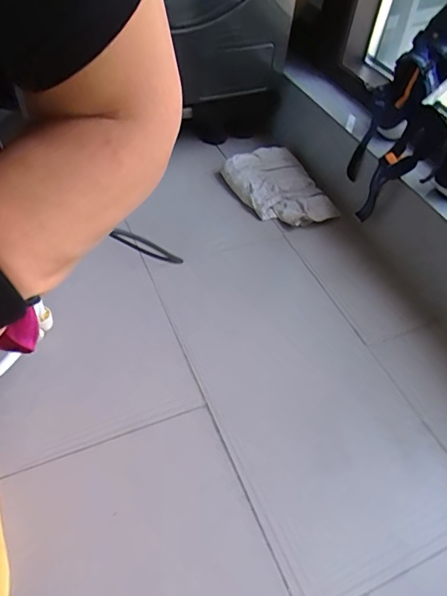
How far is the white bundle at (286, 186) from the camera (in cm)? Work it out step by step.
Opposite edges: (219, 171), (339, 215)
Actual span ≈ 28.8 cm
Span in the image = sqrt((339 - 219)^2 + (215 - 171)^2) = 128 px
Focal length ≈ 440 px
Depth = focal length * actual span / span in the image = 440 * 28.8 / 128 = 99.0 cm
